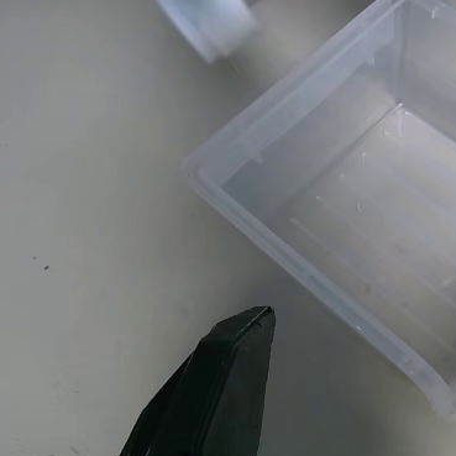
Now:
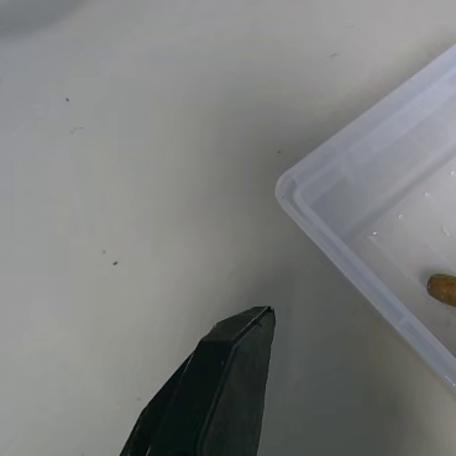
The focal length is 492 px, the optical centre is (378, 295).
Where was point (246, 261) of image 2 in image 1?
[173, 256]
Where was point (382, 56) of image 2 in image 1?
[289, 53]
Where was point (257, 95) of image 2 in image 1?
[171, 100]
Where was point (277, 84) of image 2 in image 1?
[190, 88]
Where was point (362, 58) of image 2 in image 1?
[270, 57]
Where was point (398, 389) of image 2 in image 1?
[330, 359]
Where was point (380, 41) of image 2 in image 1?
[285, 39]
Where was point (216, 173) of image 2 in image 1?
[137, 177]
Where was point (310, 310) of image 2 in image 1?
[239, 296]
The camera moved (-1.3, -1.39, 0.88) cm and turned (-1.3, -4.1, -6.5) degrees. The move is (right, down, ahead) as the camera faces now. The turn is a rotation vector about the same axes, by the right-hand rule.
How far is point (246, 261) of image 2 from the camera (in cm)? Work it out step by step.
In image 1: (173, 256)
Lens distortion: small
Corrected for the turn = (173, 256) rotated by (1.3, 4.1, 6.5) degrees = (219, 225)
Parallax in y = 225 - 261 = -36 px
Pixels from centre = 225 - 295 = -70 px
Depth = (focal length * move down - pixels from centre * move ahead) / parallax = (492 * (-1.39) - (-70) * 0.88) / (-36) = (-683.88 - (-61.6)) / (-36) = -622.28 / (-36) = 17.3 cm
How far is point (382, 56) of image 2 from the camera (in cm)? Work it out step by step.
In image 1: (289, 53)
Lens distortion: small
Corrected for the turn = (289, 53) rotated by (1.3, 4.1, 6.5) degrees = (353, 34)
Parallax in x = 353 - 382 = -29 px
Pixels from centre = 353 - 378 = -25 px
Depth = (focal length * move right - pixels from centre * move ahead) / parallax = (492 * (-1.3) - (-25) * 0.88) / (-29) = (-639.6 - (-22)) / (-29) = -617.6 / (-29) = 21.3 cm
